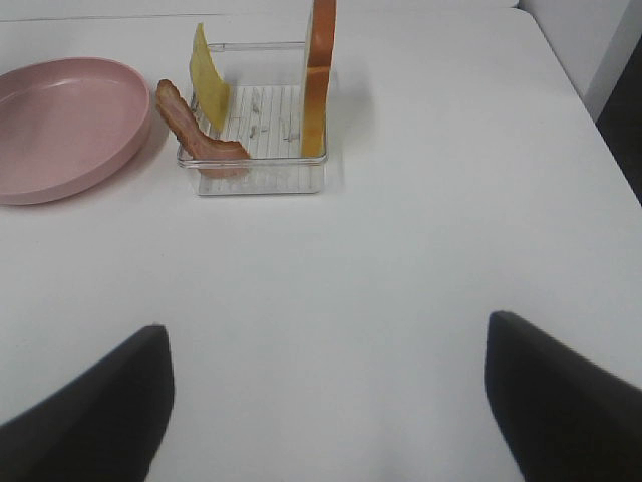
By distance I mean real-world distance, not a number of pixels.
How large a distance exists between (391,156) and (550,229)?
161 millimetres

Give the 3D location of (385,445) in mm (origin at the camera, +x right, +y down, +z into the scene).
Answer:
(42, 144, 328)

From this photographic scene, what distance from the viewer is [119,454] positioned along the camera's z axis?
0.302ft

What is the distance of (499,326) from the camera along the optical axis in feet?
0.36

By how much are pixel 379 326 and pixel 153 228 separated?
0.22 meters

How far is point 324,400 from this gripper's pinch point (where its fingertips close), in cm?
24.5

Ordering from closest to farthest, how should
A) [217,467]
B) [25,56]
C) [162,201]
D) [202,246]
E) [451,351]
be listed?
1. [217,467]
2. [451,351]
3. [202,246]
4. [162,201]
5. [25,56]

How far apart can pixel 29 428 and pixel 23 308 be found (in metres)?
0.38

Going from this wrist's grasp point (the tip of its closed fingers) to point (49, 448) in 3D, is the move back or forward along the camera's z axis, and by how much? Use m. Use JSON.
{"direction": "back", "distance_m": 0.050}

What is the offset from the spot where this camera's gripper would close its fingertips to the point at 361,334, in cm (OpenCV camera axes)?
(3.0, 5.3, 25.8)

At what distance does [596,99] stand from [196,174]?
449 mm

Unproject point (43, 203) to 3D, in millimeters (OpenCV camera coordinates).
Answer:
(-259, -18, 472)

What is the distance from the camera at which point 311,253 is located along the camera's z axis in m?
0.43

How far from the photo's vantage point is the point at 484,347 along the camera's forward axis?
1.214ft

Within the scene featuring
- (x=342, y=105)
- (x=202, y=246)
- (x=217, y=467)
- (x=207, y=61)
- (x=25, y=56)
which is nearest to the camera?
(x=217, y=467)

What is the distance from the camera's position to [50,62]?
1.866 ft

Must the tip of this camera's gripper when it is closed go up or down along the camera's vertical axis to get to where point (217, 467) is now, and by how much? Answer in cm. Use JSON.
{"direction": "down", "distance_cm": 12.5}

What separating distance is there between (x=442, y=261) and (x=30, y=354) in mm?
327

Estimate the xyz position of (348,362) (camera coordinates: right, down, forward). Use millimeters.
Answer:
(20, 101, 365)

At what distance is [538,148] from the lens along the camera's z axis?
1.663 ft

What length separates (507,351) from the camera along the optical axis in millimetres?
108

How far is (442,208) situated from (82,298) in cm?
31.6

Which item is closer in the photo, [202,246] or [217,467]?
[217,467]

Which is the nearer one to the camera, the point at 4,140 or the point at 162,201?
the point at 162,201

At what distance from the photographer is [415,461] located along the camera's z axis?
1.054ft

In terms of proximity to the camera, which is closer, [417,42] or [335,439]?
[335,439]

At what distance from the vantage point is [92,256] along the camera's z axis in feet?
1.42
